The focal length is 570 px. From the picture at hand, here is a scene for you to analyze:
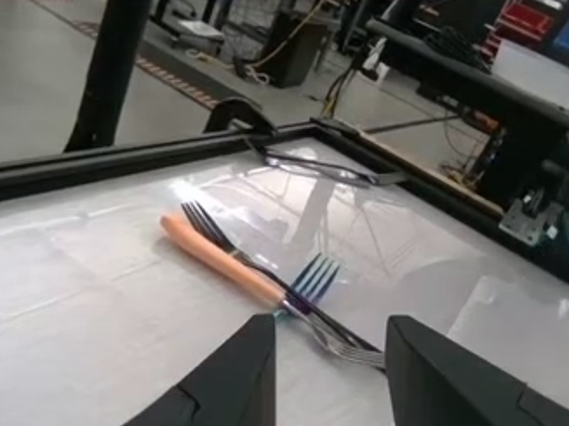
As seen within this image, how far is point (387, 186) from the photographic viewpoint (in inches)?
29.44

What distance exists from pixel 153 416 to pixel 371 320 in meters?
0.383

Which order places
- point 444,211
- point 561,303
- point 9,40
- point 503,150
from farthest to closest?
point 9,40
point 503,150
point 444,211
point 561,303

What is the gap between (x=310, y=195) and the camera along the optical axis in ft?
2.019

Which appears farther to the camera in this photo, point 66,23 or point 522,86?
point 66,23

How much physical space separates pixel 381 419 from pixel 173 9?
5472 mm

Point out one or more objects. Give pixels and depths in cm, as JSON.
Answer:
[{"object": "orange-handled fork", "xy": [227, 258], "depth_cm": 41.1}]

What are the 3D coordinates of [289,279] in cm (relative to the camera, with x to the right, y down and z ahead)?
(0.4, 5.2, 44.3)

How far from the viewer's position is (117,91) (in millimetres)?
2030

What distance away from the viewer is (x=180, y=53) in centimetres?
472.6

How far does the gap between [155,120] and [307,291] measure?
2.930 m

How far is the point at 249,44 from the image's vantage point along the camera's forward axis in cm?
530.2

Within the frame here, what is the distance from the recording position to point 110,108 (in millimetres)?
2065

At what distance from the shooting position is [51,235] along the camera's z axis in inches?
14.82

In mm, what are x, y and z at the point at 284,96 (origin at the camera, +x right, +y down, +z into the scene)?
(-2, -963, 4743)

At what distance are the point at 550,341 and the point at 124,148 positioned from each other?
43.1 centimetres

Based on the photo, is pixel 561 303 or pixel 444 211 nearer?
pixel 561 303

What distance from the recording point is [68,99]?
9.789ft
